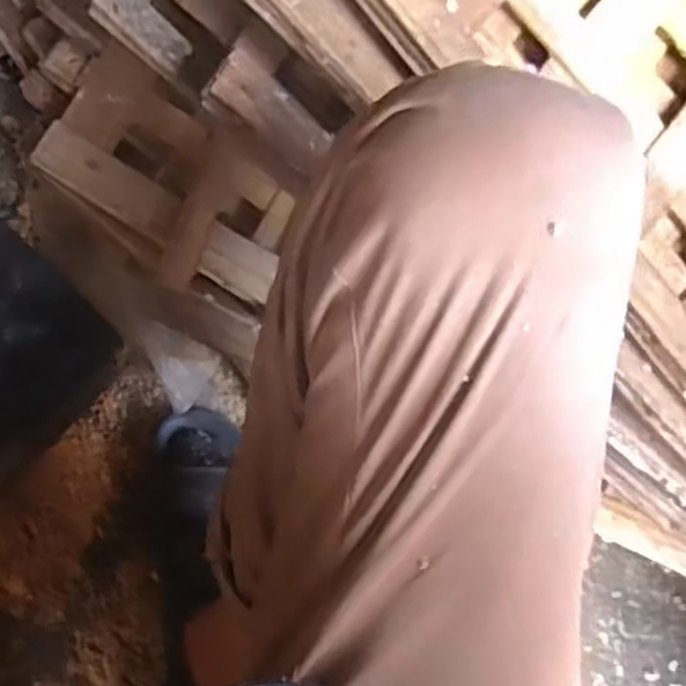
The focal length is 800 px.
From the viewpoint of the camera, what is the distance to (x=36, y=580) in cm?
61.7

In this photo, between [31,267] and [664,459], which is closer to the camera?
[664,459]

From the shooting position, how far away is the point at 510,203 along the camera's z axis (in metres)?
0.30

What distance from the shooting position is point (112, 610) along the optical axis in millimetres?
638

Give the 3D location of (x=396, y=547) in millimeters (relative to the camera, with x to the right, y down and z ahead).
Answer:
(20, 87, 338)

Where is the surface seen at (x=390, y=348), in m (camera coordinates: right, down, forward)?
(0.015, 0.005, 0.316)

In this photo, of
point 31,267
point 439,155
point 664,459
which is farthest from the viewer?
point 31,267

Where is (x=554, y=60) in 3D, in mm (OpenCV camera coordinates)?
(100, -138, 474)

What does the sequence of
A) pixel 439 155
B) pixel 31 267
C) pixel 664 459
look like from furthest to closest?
pixel 31 267
pixel 664 459
pixel 439 155

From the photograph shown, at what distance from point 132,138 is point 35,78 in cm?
9.4

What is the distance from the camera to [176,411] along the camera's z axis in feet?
2.19

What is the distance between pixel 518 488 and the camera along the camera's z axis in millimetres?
332

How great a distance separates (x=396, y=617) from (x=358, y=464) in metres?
0.07

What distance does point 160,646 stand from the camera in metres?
0.66

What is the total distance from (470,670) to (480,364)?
0.15 metres

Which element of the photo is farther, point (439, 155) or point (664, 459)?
point (664, 459)

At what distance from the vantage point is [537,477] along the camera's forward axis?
33.1 cm

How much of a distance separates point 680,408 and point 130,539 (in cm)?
41.8

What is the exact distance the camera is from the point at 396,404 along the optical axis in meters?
0.32

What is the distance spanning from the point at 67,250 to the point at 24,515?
22.8 centimetres

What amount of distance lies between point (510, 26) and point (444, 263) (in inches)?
8.51

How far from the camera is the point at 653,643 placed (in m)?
0.81
